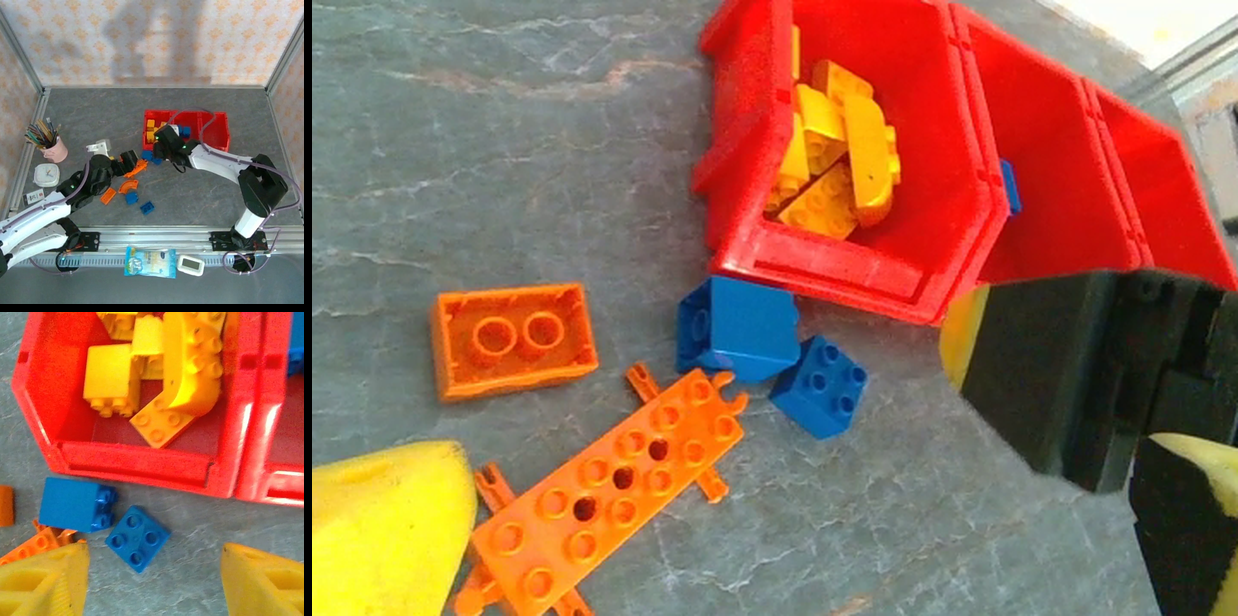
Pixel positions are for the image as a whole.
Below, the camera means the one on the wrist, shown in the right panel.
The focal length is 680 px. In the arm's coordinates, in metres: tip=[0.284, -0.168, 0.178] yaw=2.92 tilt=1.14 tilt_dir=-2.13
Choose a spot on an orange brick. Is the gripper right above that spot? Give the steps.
Orange brick: pixel (515, 339)
Going straight down, the gripper lands at: (507, 568)
Gap right in the picture ≈ -0.013 m
Gap up in the picture ≈ 0.068 m
Picture right, in the arm's axes = (cos(yaw), sin(yaw)) = (cos(2.92), sin(2.92)) = (-0.976, 0.220)
Picture up, in the arm's axes = (-sin(yaw), cos(yaw)) = (-0.220, -0.976)
Move = gap right × picture right + gap up × picture up = -0.013 × (-0.976, 0.220) + 0.068 × (-0.220, -0.976) = (-0.002, -0.069) m
Goal = tip + move = (0.284, -0.168) + (-0.002, -0.069) = (0.282, -0.237) m
Distance to move = √((-0.002)² + (-0.069)²) = 0.069 m
Lined up (within 0.02 m)? 0.069 ≥ 0.02, so no
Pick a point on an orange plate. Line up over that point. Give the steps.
Orange plate: pixel (609, 489)
Going straight down, the gripper lands at: (507, 568)
Gap right in the picture ≈ 0.028 m
Gap up in the picture ≈ 0.026 m
Picture right, in the arm's axes = (cos(yaw), sin(yaw)) = (cos(2.92), sin(2.92)) = (-0.976, 0.220)
Picture up, in the arm's axes = (-sin(yaw), cos(yaw)) = (-0.220, -0.976)
Move = gap right × picture right + gap up × picture up = 0.028 × (-0.976, 0.220) + 0.026 × (-0.220, -0.976) = (-0.033, -0.019) m
Goal = tip + move = (0.284, -0.168) + (-0.033, -0.019) = (0.251, -0.187) m
Distance to move = √((-0.033)² + (-0.019)²) = 0.038 m
Lined up before the move (within 0.02 m)? 0.038 ≥ 0.02, so no
